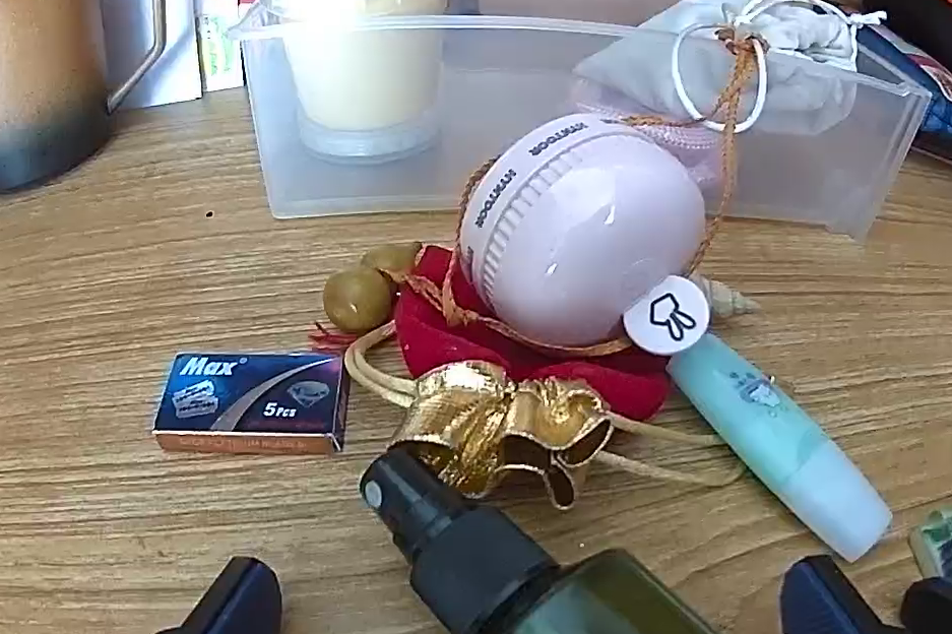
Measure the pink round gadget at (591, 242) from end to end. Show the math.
Real size ≈ 4.6 cm
Endpoints: (507, 151), (641, 296)
Apparent size = √((641 − 507)² + (296 − 151)²) = 197 px
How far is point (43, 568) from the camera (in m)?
0.109
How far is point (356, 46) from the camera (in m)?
0.161
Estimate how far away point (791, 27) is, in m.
0.187
